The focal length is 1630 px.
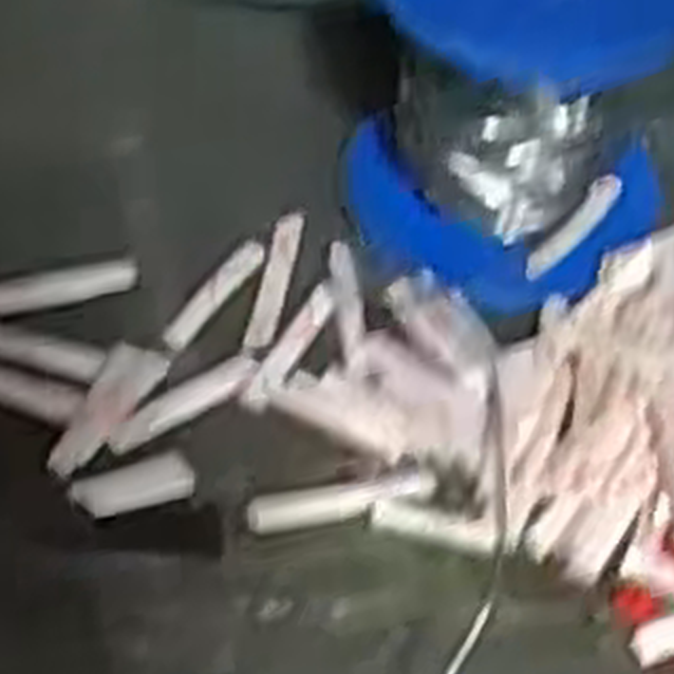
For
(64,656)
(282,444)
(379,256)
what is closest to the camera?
(64,656)

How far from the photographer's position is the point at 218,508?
0.970 ft

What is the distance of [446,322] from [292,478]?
0.048 metres

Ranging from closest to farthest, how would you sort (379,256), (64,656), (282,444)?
(64,656), (282,444), (379,256)

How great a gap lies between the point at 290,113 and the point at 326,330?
6.0 centimetres

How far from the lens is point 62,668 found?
0.274m

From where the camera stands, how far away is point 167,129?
1.172ft

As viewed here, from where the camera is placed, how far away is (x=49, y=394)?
12.10 inches

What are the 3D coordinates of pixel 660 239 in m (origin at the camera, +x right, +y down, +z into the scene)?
(0.065, -0.019, 0.337)

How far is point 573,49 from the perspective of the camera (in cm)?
29.0

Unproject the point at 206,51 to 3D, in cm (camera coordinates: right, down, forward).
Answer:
(-2.9, -6.3, 37.1)

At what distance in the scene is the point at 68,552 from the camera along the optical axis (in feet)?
0.943

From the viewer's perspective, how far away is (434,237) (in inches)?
13.30

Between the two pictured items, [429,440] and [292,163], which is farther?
[292,163]

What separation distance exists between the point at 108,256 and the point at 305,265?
4.0 centimetres

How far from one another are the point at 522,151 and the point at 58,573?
0.119 m

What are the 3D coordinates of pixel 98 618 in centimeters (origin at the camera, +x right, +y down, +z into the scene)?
(-4.2, 4.9, 27.9)

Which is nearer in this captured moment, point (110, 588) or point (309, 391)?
point (110, 588)

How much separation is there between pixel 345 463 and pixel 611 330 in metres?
0.059

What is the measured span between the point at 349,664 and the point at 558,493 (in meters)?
0.052

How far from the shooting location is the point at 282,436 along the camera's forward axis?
1.002 feet

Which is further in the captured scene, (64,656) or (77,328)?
(77,328)

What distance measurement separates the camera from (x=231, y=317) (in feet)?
1.062
